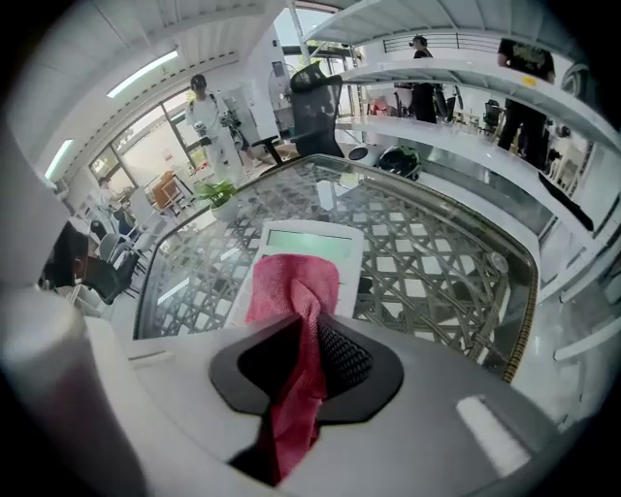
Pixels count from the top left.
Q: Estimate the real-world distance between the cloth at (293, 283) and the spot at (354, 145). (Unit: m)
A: That's roughly 2.032 metres.
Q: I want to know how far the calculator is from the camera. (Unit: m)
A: 0.156 metres, roughly.
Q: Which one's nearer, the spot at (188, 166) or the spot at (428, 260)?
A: The nearer one is the spot at (428, 260).
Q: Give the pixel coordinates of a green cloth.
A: I don't see any green cloth in this image.
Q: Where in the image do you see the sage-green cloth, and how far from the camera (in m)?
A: I can't tell, because I don't see any sage-green cloth.
